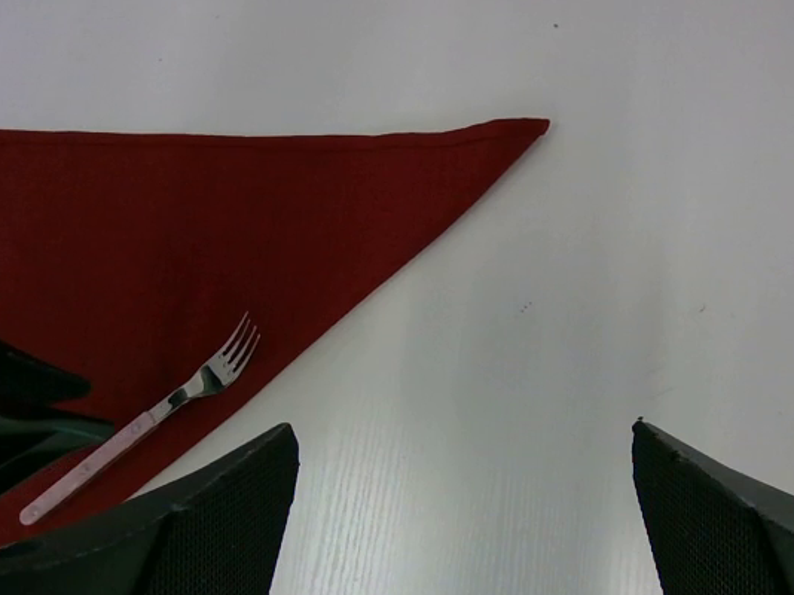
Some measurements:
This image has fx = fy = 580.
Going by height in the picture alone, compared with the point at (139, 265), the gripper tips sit lower.
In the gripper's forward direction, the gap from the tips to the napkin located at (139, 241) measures 0.254 m.
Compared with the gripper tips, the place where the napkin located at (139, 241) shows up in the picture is higher.
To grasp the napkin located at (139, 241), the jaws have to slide left.
